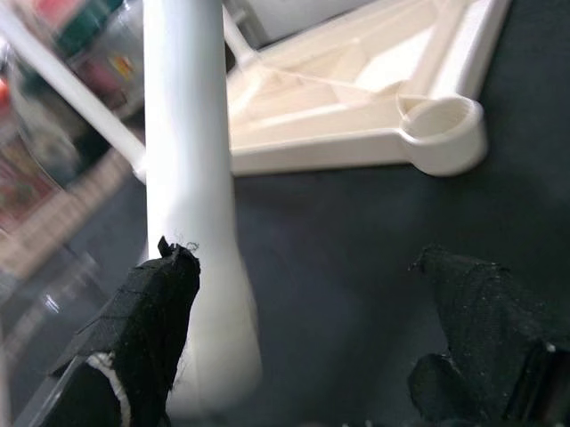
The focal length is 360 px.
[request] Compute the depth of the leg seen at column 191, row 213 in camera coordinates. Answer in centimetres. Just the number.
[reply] 13.8
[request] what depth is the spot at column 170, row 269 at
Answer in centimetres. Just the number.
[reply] 8.7
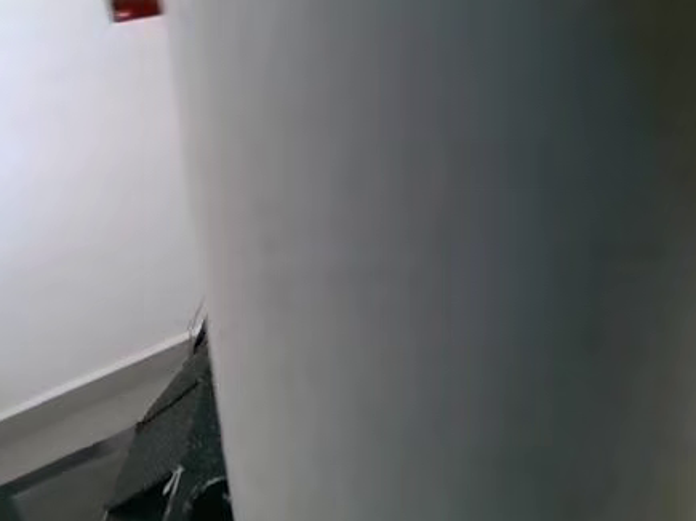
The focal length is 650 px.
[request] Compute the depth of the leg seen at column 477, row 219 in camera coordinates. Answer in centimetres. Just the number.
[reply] 4.6
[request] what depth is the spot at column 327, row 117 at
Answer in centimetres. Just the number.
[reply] 4.6
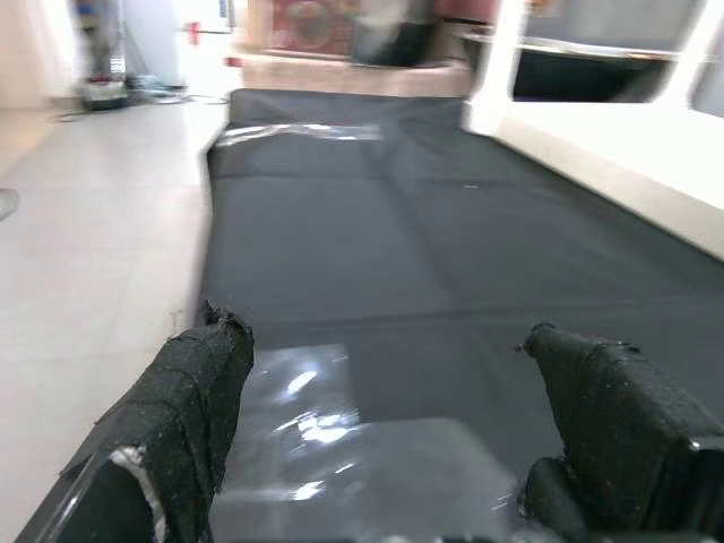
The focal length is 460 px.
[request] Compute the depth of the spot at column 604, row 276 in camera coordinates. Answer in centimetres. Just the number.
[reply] 32.7
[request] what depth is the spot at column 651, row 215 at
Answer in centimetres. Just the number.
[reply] 41.3
